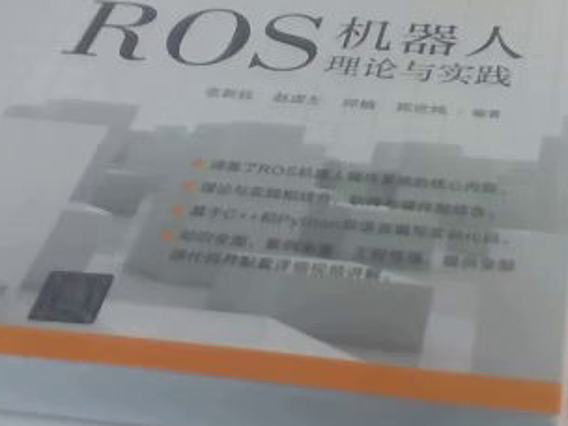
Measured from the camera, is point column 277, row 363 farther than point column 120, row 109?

no

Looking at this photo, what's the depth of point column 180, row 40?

About 324 mm.

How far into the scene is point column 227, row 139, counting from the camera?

Depth: 289 mm.

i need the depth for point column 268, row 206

269 mm.

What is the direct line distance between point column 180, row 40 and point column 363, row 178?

My estimate is 81 mm.

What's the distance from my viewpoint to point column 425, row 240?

The camera is 256 mm from point column 425, row 240.

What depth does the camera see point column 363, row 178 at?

I'd estimate 273 mm.

